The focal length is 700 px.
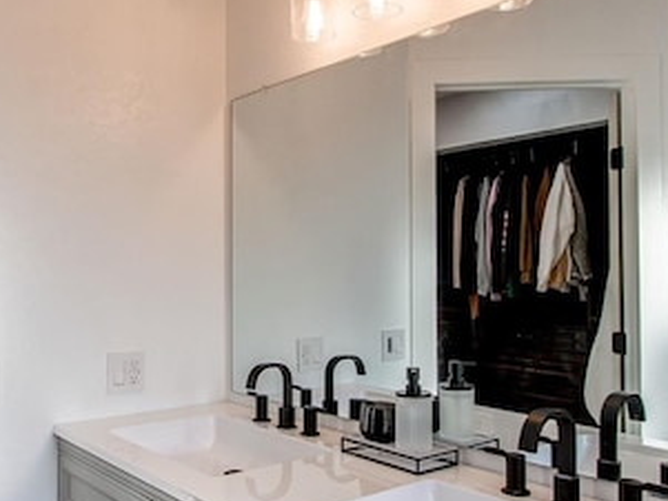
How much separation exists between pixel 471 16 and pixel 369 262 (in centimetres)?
66

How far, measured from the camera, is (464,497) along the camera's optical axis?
1.38 m

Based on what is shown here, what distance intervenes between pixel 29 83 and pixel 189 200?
60 cm

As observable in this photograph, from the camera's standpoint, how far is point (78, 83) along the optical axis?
1.99 metres

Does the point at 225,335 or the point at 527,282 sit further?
the point at 225,335

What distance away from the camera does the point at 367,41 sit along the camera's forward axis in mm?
1883

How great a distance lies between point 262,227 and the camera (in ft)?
7.23

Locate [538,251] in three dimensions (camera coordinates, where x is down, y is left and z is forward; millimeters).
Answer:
(3, -425, 1501)

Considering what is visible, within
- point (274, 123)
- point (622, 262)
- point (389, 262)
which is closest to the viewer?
point (622, 262)

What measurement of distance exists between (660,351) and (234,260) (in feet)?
4.42

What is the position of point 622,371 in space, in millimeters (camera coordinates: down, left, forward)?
(230, -542, 1359)

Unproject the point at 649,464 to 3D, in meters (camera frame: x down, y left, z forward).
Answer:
(0.39, -0.57, 1.30)

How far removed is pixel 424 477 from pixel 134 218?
3.86 ft

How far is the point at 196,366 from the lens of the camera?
7.33 ft

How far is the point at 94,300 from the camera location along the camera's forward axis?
2010mm

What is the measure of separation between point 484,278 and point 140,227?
108 centimetres

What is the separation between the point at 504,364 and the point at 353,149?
2.40ft

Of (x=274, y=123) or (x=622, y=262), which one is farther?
(x=274, y=123)

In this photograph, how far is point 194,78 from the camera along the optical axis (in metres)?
2.26

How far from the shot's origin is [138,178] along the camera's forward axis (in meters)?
2.11

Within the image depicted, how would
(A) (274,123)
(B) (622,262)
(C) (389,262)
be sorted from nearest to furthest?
(B) (622,262) → (C) (389,262) → (A) (274,123)

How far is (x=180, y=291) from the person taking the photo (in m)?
2.20

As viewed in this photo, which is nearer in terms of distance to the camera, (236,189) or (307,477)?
(307,477)
